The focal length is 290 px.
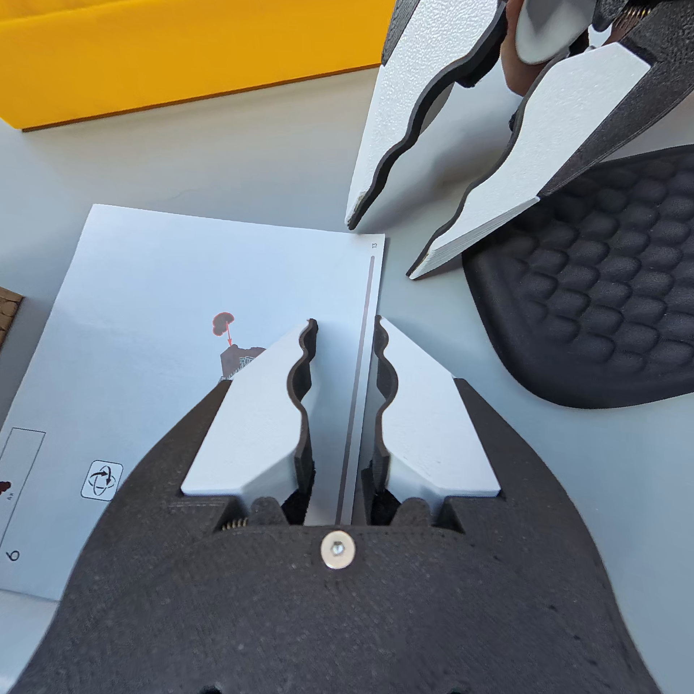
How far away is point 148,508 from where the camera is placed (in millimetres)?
60

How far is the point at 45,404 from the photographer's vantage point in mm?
147

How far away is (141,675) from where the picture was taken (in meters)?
0.038

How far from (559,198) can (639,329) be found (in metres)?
0.075

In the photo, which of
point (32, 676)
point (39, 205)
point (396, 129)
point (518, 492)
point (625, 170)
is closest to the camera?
point (32, 676)

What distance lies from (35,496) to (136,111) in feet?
0.778

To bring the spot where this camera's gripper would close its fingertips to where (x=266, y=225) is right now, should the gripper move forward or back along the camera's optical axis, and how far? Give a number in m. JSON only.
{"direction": "forward", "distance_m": 0.020}

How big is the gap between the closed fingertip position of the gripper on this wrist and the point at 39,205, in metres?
0.203

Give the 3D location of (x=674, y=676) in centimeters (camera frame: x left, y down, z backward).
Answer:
(-13.1, 13.2, -11.6)

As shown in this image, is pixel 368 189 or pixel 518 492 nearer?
pixel 518 492

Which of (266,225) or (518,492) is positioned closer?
(518,492)

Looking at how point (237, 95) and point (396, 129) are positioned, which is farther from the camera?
point (237, 95)

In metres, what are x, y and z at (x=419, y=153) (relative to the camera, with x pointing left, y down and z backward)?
(-0.046, -0.123, -0.184)

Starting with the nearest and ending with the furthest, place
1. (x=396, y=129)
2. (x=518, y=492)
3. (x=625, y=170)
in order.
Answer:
(x=518, y=492)
(x=396, y=129)
(x=625, y=170)

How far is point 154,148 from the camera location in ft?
0.619

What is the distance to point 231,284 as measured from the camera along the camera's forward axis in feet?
0.536

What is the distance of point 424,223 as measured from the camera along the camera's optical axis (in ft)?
0.563

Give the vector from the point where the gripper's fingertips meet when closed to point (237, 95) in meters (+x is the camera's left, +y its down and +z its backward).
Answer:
(0.074, -0.157, -0.046)

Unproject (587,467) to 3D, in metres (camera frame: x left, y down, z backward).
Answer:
(-0.113, 0.057, -0.137)

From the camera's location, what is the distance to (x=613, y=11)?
3.35 inches

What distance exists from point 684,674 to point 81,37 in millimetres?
408

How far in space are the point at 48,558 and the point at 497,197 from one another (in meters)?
0.250

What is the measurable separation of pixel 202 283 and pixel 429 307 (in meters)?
0.127

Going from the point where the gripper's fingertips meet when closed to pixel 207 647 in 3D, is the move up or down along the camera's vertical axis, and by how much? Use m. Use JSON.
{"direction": "down", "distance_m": 0.056}

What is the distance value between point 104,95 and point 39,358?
0.168 metres

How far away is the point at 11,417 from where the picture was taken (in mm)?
146

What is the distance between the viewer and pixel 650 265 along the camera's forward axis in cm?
14.3
